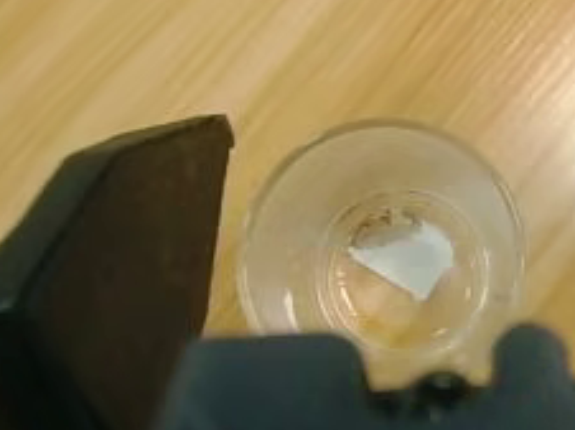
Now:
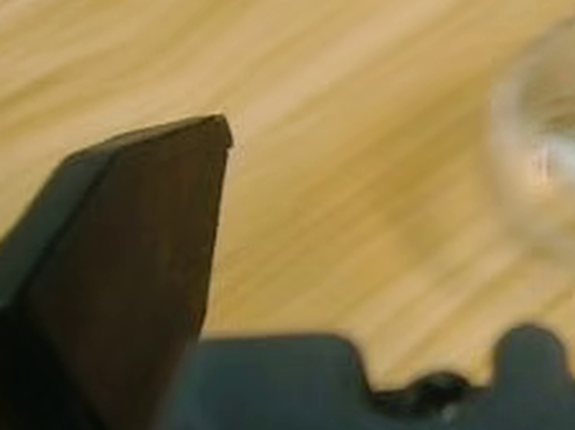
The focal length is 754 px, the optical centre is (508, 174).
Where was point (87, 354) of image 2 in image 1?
on the gripper
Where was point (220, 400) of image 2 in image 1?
on the gripper
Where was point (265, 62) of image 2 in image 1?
hidden
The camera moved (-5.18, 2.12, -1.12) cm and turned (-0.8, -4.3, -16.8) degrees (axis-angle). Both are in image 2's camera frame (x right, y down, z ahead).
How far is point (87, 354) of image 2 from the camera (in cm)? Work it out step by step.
In image 1: it moves with the camera, so can't triangulate
Depth ≈ 8.3 cm
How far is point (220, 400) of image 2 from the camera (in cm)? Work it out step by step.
In image 1: it moves with the camera, so can't triangulate
Depth ≈ 5.6 cm
